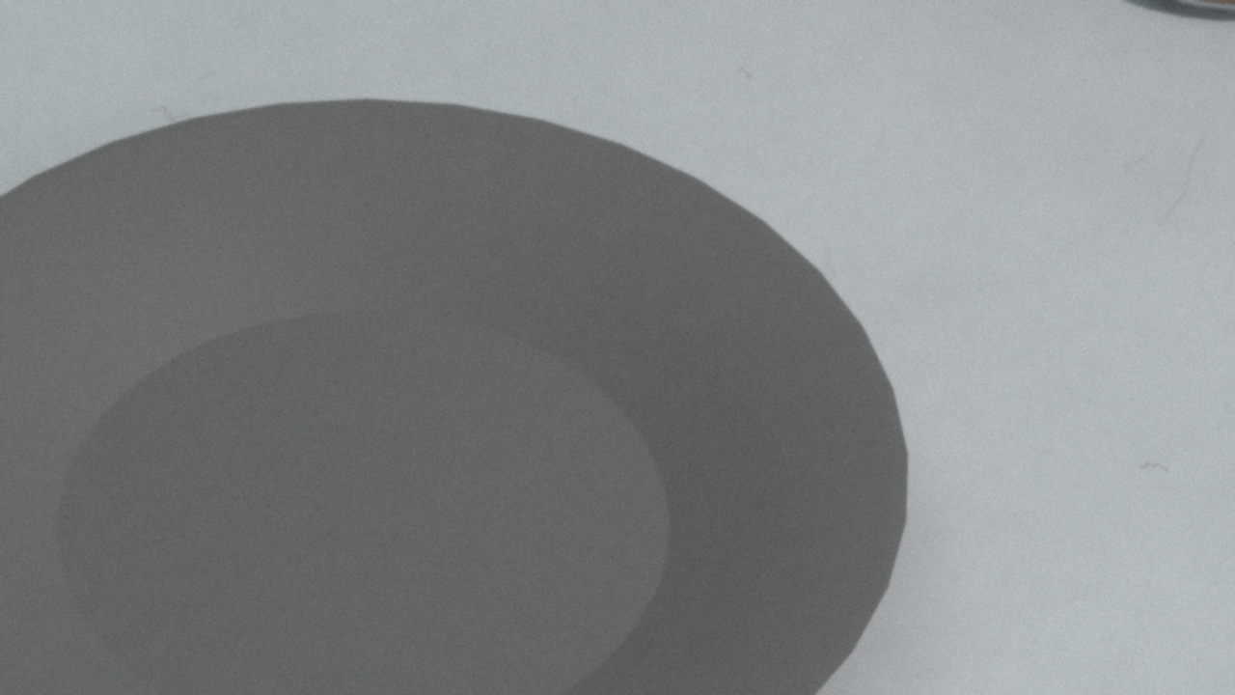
Q: Depth estimate for pixel (741,424), please. Give it in centimeters.
A: 88.6 cm
Q: Distance of pixel (653,172) relative to pixel (547,424) in centimeters?
A: 5.5 cm
Q: Can you tell how far pixel (217,279) is from the camera in centimeters?
A: 91.2 cm
Q: how far pixel (741,424) from pixel (40,542)
Give it in centimeters.
A: 12.2 cm
Q: Give me the depth of pixel (387,636). Give it in centimeters.
A: 85.5 cm
Q: What's the camera's distance to pixel (40,542) in centimeters?
A: 86.7 cm
Q: What is the depth value of pixel (476,572) in centimeters?
A: 86.7 cm
Q: What's the camera's distance to pixel (547,424) in centimeters?
A: 89.3 cm
